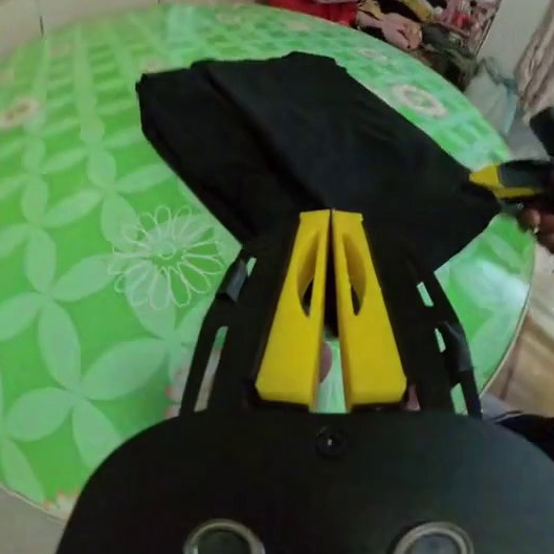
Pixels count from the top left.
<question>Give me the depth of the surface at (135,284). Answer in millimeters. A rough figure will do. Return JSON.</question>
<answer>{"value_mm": 223}</answer>
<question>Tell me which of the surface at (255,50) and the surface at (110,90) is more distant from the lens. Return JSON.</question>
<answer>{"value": "surface at (255,50)"}</answer>
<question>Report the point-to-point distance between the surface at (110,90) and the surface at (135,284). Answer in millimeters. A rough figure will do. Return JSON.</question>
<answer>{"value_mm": 340}</answer>
